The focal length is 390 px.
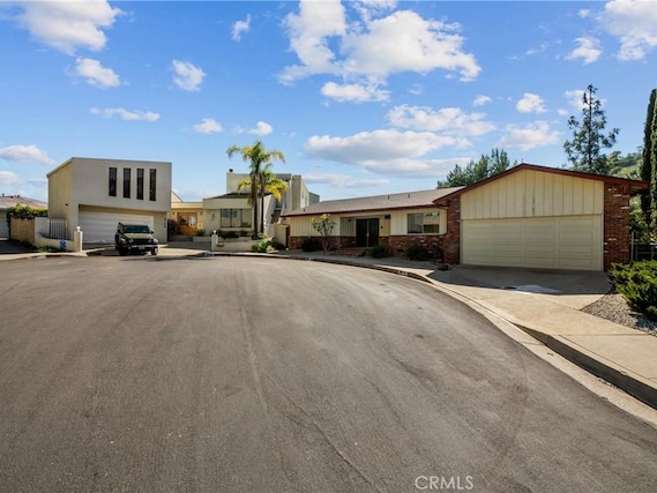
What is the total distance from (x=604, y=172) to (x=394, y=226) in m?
20.9

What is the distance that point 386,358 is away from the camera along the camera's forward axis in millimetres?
5271

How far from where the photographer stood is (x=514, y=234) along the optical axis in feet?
51.6

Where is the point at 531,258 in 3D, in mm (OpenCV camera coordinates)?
(7772, 444, 15302)

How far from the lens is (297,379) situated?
445 cm

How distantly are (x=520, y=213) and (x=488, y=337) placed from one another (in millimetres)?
10535

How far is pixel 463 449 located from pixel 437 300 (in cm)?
642

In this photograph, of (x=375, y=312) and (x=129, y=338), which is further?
(x=375, y=312)

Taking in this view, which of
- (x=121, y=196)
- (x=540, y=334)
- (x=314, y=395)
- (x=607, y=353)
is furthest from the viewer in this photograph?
(x=121, y=196)

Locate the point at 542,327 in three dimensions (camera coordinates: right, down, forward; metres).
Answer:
(3.75, 1.42, 7.03)

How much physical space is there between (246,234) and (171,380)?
1223 inches

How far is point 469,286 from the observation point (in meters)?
11.7

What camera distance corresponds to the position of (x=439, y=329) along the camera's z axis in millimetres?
6823

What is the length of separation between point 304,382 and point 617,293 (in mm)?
9078

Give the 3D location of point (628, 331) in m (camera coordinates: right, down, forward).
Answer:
(5.00, 1.43, 6.71)

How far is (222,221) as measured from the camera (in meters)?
36.4

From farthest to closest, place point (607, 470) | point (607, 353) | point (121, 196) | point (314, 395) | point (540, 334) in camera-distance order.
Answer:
1. point (121, 196)
2. point (540, 334)
3. point (607, 353)
4. point (314, 395)
5. point (607, 470)

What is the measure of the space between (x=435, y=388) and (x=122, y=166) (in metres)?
33.3

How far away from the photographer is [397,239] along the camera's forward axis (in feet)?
73.0

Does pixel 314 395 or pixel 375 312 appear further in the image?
pixel 375 312

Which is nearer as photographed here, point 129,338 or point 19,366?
point 19,366

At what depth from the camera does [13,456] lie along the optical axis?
2913 mm

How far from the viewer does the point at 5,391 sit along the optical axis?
12.9ft
